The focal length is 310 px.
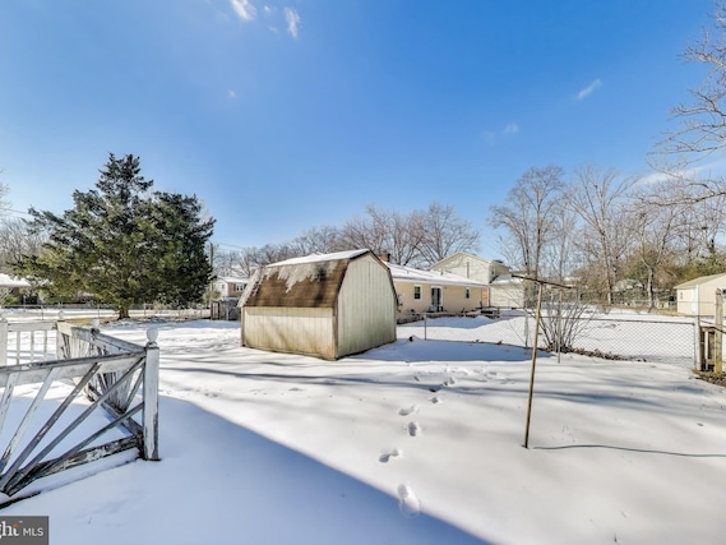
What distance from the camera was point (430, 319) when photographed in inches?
725

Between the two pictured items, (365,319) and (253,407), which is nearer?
(253,407)

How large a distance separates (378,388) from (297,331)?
363cm

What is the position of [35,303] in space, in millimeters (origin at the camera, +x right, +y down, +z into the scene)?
(-32989, 3105, 32187)

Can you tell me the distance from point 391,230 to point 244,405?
110 feet

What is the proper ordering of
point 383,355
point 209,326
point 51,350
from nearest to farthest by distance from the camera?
point 383,355
point 51,350
point 209,326

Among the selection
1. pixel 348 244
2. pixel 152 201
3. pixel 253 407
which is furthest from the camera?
pixel 348 244

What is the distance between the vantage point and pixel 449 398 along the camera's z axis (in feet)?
14.6

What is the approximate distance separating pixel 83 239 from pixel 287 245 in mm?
29352

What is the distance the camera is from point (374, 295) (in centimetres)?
892

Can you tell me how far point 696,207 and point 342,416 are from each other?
472 inches

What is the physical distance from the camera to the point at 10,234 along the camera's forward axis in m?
39.9

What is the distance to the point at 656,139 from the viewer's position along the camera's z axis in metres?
7.74

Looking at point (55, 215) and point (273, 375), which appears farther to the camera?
point (55, 215)

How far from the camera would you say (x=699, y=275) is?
26490 millimetres

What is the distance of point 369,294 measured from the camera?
28.5 ft

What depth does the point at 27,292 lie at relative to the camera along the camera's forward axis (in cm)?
3235

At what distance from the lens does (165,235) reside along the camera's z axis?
19378mm

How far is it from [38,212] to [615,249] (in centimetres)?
4421

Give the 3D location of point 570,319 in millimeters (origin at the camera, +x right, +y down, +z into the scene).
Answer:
(5266, 1199, 7821)

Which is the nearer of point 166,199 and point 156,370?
point 156,370

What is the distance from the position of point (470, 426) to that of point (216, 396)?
362cm

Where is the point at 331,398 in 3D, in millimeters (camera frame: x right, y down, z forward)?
(-456, 1826, 4528)
